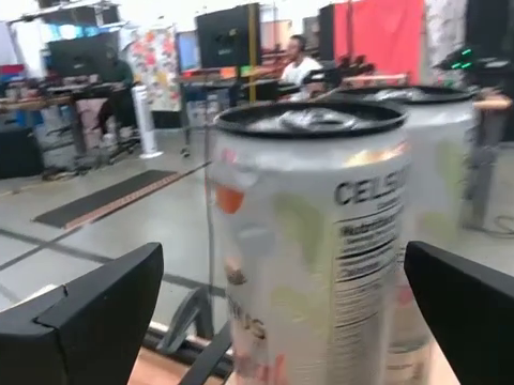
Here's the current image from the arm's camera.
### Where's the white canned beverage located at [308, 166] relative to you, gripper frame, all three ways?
Right by 1 mm, up by 35 mm, back by 22 mm.

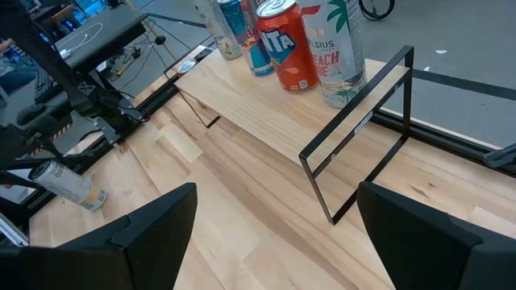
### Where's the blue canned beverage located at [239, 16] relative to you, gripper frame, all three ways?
Left by 35 mm, up by 99 mm, forward by 321 mm.

